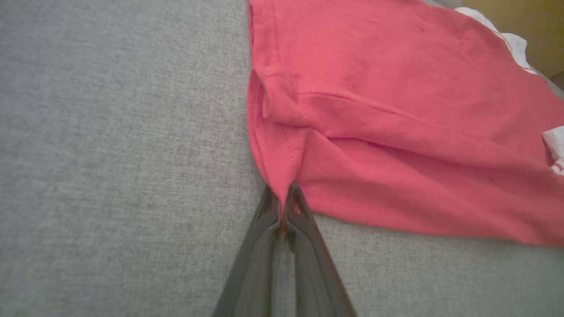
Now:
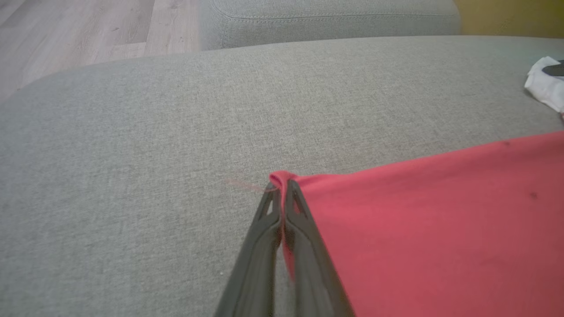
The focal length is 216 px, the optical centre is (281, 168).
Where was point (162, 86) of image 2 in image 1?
out of view
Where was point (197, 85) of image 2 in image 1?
out of view
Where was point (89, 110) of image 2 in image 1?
out of view
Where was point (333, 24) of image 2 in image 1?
out of view
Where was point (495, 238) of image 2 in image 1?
[397, 83]
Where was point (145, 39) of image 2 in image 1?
out of view
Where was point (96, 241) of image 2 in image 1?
out of view
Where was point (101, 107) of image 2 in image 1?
out of view
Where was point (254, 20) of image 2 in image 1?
out of view
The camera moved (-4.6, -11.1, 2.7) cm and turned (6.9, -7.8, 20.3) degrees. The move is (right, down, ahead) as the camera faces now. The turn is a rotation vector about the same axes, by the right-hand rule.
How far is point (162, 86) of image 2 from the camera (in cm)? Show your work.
Match in image 1: out of view, so can't triangulate
Depth by eye ≈ 19.1 cm
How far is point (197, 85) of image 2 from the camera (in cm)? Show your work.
Match in image 1: out of view, so can't triangulate
Depth by eye ≈ 19.1 cm
